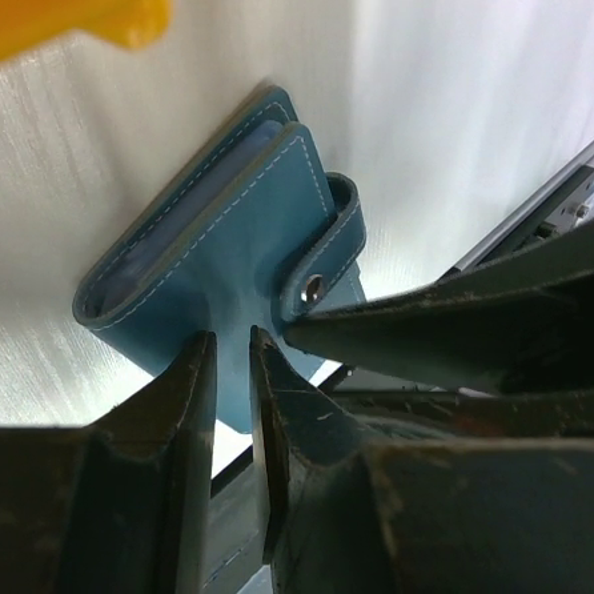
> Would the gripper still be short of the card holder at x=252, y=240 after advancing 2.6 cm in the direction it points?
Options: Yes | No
No
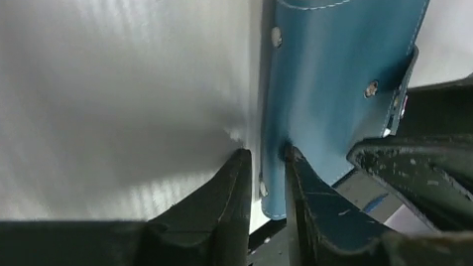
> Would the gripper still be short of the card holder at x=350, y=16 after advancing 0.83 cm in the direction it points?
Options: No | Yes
Yes
